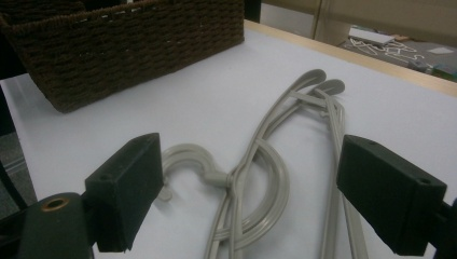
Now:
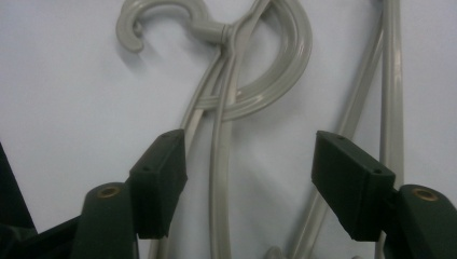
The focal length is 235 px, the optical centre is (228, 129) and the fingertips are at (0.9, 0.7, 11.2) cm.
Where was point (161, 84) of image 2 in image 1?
[186, 223]
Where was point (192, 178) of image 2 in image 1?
out of view
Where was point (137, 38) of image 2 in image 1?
[166, 188]
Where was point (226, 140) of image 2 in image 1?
out of view
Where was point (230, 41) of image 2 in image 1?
[232, 185]
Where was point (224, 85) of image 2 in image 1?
[233, 218]
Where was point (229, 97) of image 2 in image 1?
[237, 228]
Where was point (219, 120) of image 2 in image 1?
[232, 249]
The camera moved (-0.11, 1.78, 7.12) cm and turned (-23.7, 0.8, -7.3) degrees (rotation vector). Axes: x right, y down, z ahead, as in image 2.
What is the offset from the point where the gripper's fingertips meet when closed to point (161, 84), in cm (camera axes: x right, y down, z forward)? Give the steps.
Match in image 1: (186, 223)
Lens distortion: small
Corrected for the turn = (186, 223) rotated by (23.7, -0.8, 7.3) degrees = (181, 116)
Shift in y = 116 − 84 = 32 px
Pixels from centre = 116 − 129 = -13 px
Depth = (focal length × move down − pixels from centre × move ahead) ÷ shift = (235 × 1.78 − (-13) × 7.12) ÷ 32 = (418.3 − (-92.56)) ÷ 32 = 510.86 ÷ 32 = 16.0 cm
Right of the camera = (x − centre x) × depth ÷ focal length = (161 − 228) × 16.0 ÷ 235 = -4.6 cm
Down from the camera = (y − centre y) × depth ÷ focal length = (84 − 129) × 16.0 ÷ 235 = -3.1 cm
From the fingertips = (right, down, depth) − fingertips = (-4.6, -3.1, 16.0) − (0.9, 0.7, 11.2) = (-5.5, -3.8, 4.8) cm
Between the fingers? no
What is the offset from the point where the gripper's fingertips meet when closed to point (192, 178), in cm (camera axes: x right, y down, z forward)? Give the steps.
Match in image 1: out of view, so can't triangulate
Depth by eye ≈ 13.5 cm
Right of the camera = (x − centre x) × depth ÷ focal length = (192 − 228) × 13.5 ÷ 235 = -2.1 cm
Down from the camera = (y − centre y) × depth ÷ focal length = (178 − 129) × 13.5 ÷ 235 = 2.8 cm
From the fingertips = (right, down, depth) − fingertips = (-2.1, 2.8, 13.5) − (0.9, 0.7, 11.2) = (-3.0, 2.1, 2.3) cm
Between the fingers? no
